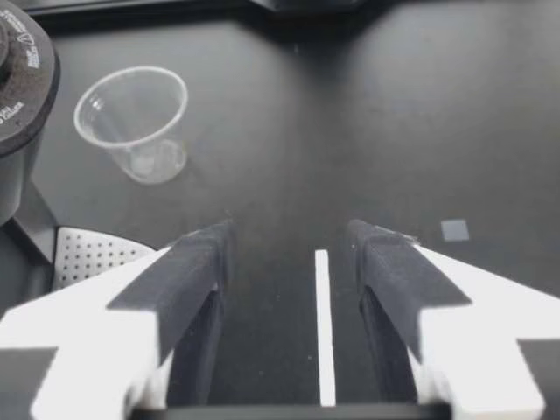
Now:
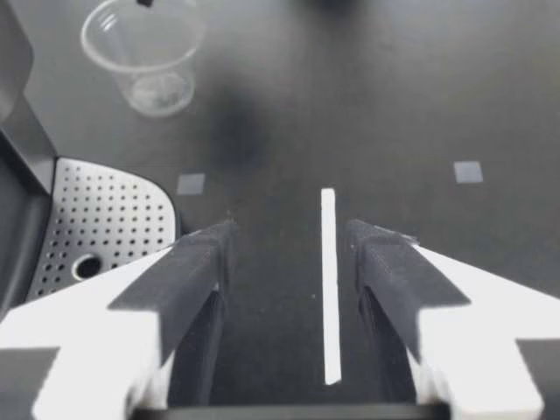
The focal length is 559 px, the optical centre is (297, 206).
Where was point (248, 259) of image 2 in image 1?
[244, 321]
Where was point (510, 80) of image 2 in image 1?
[489, 138]
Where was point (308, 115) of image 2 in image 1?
[298, 178]
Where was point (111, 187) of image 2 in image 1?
[110, 254]
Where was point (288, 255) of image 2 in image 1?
[282, 315]
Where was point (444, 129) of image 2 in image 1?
[428, 187]
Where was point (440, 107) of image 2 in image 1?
[424, 166]
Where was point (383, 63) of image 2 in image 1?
[368, 125]
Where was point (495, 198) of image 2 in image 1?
[479, 253]
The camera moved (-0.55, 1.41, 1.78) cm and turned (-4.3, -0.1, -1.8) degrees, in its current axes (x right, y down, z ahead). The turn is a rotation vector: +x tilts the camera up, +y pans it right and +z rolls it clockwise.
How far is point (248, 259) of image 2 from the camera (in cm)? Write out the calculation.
In image 1: (244, 321)
Lens distortion: small
Without the rotation = (244, 321) rotated by (4.3, 0.1, 1.8) degrees = (243, 276)
Disparity in y = 276 - 259 = 17 px
Pixels from centre = 276 - 206 = 70 px
Depth = (focal length * move down - pixels from centre * move ahead) / disparity = (559 * 1.41 - 70 * 1.78) / 17 = (788.19 - 124.6) / 17 = 663.59 / 17 = 39.0 cm
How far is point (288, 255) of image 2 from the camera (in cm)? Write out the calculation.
In image 1: (282, 315)
Lens distortion: small
Without the rotation = (282, 315) rotated by (4.3, 0.1, 1.8) degrees = (280, 272)
Disparity in y = 272 - 255 = 17 px
Pixels from centre = 272 - 206 = 66 px
Depth = (focal length * move down - pixels from centre * move ahead) / disparity = (559 * 1.41 - 66 * 1.78) / 17 = (788.19 - 117.48) / 17 = 670.71 / 17 = 39.5 cm
